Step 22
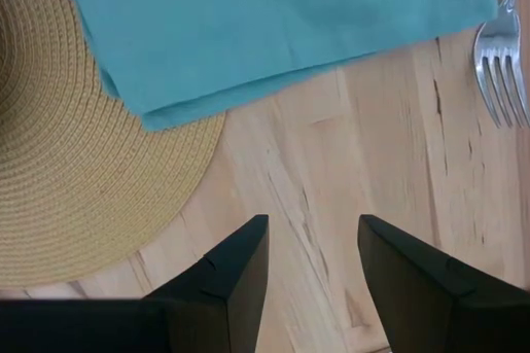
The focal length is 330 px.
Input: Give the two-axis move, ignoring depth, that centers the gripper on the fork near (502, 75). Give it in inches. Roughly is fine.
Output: right: 5, then up: 2
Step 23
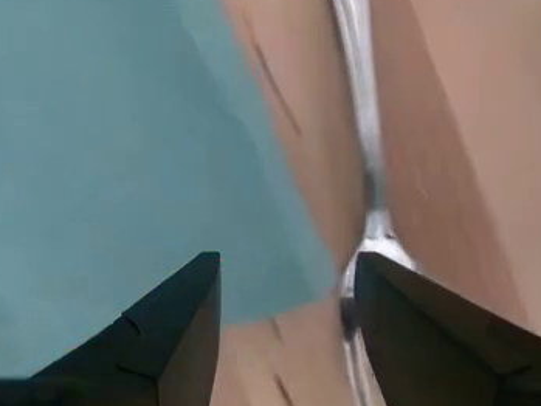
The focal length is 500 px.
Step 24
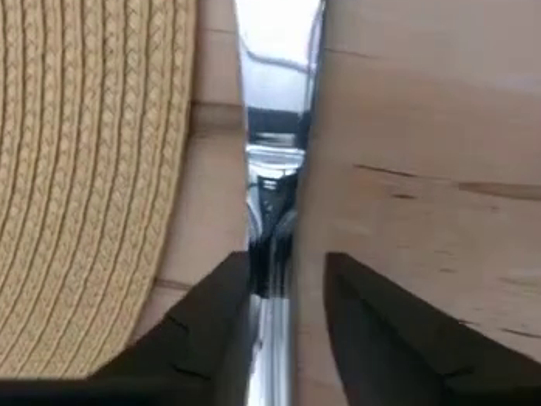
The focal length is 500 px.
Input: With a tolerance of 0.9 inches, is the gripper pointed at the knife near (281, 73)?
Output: no
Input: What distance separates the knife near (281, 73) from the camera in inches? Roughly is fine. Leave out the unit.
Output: 4
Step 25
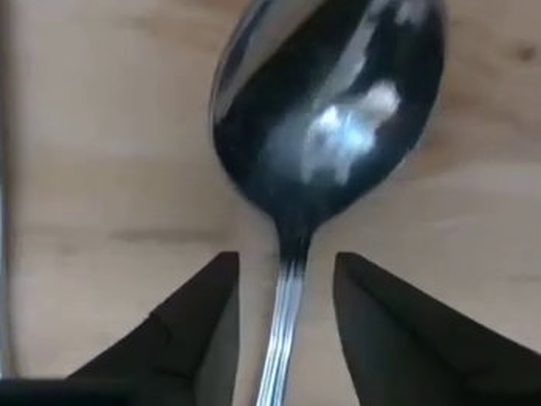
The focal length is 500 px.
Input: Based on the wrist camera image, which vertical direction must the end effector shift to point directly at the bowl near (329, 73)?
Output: up
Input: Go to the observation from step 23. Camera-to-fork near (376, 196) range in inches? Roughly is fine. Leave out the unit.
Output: 6
